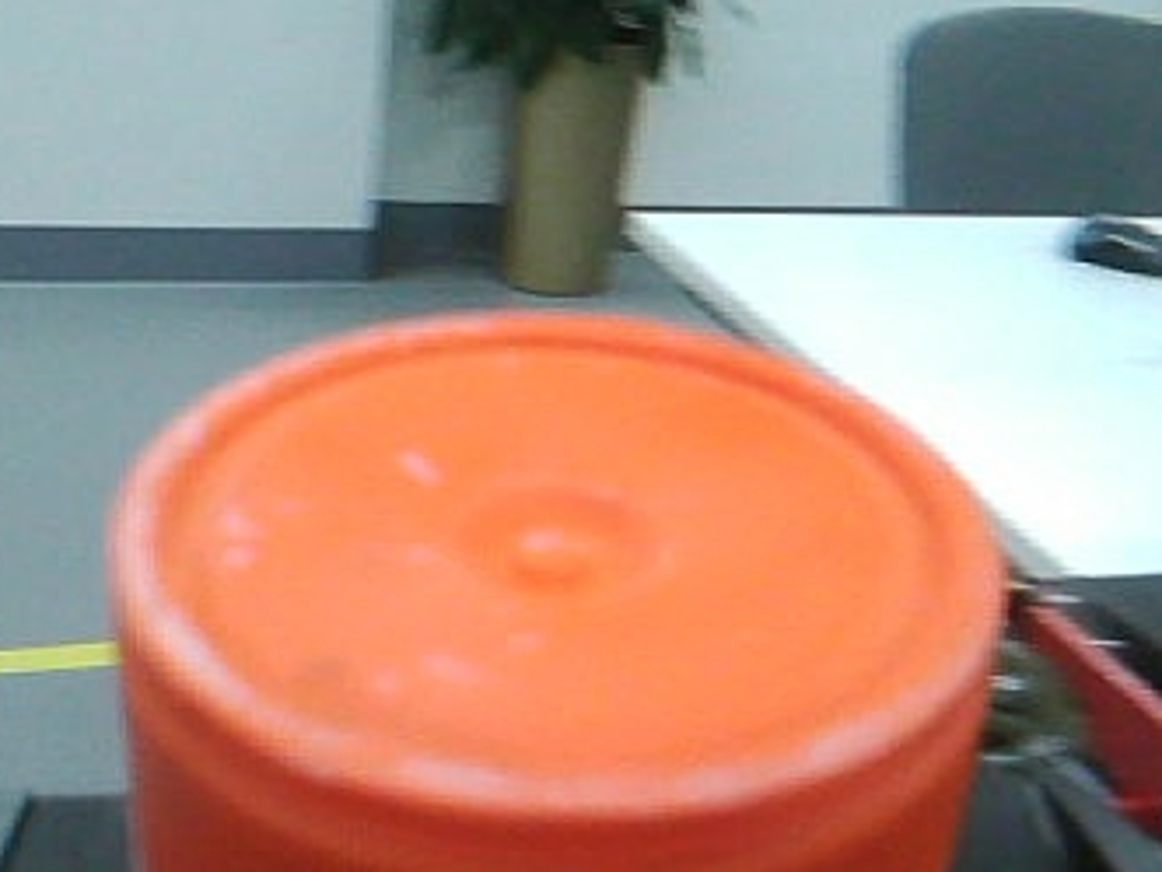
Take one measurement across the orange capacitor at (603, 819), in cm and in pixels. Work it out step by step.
Physical size: about 4.0 cm
Opposite edges: (134, 819), (960, 819)
Apparent size = 960 - 134 = 826 px
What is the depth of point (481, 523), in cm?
8.8
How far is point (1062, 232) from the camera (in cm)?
164.4
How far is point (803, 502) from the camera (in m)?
0.091
